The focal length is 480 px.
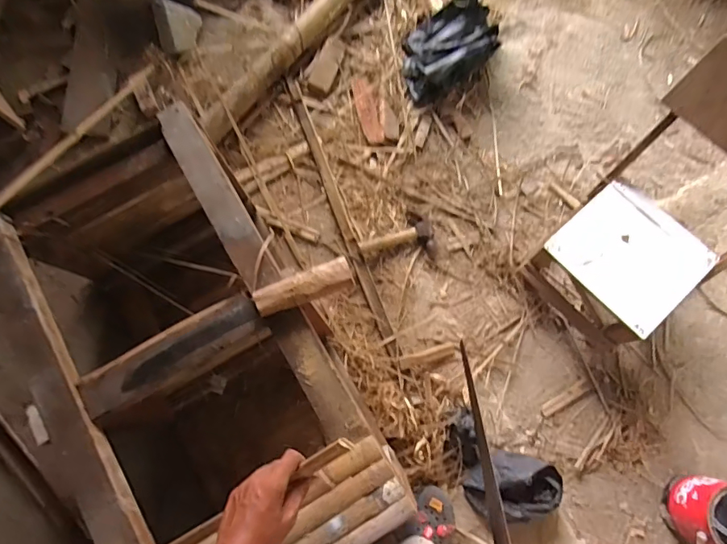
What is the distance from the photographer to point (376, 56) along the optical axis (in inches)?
55.10

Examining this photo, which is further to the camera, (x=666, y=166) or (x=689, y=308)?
(x=666, y=166)

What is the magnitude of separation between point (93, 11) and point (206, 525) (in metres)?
1.395

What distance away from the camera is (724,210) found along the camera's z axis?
1.324 meters

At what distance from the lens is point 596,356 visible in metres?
1.205

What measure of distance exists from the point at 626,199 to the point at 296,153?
0.839 m

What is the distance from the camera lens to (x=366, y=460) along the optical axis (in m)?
0.679

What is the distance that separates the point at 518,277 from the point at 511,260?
0.049 m

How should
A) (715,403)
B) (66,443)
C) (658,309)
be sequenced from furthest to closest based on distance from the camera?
(715,403) > (658,309) > (66,443)

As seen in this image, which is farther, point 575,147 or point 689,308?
point 575,147

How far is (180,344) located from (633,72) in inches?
58.23

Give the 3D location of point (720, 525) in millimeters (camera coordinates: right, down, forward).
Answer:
(781, 556, 1038)

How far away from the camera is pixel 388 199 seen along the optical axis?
1297mm

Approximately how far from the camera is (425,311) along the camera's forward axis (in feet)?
4.001

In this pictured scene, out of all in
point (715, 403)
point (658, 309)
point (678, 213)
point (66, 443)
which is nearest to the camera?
point (66, 443)

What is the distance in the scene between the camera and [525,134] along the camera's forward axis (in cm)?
139.1

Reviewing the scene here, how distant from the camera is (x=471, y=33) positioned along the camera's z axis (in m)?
1.346

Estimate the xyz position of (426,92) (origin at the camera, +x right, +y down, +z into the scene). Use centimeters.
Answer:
(17.8, -50.8, 133.9)

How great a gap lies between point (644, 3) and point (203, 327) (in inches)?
64.38

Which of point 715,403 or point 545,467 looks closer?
point 545,467

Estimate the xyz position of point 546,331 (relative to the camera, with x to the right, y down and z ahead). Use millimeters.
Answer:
(473, 155, 1225)

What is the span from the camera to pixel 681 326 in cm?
123.9

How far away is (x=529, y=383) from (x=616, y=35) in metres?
1.104
